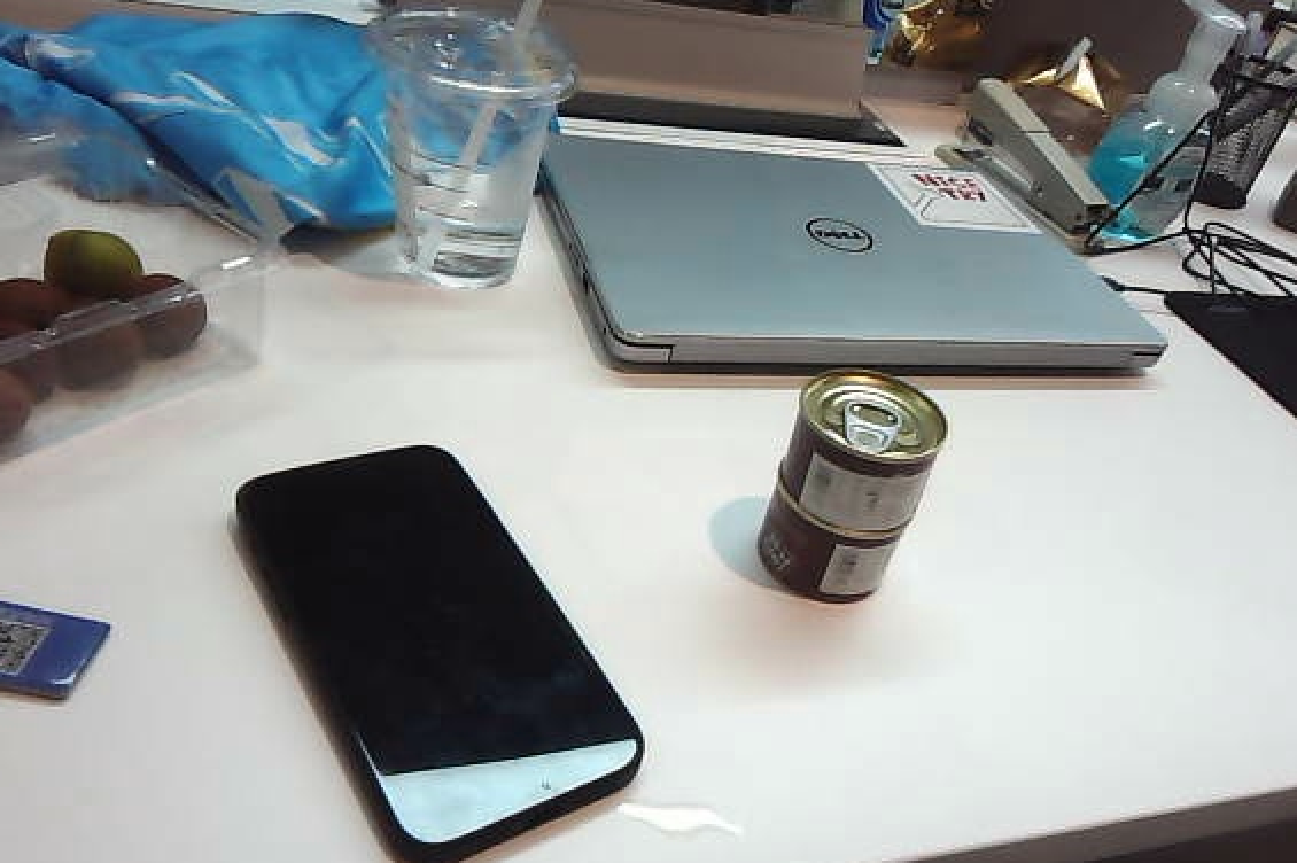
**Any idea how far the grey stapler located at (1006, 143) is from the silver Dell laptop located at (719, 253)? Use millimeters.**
322 millimeters

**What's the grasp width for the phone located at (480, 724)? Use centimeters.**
8.3 centimeters

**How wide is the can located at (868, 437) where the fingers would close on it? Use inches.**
1.9 inches

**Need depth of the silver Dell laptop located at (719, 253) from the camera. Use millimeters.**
561 millimeters

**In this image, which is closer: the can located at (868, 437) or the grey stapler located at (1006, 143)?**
the can

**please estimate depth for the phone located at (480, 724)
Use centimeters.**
31.6 centimeters

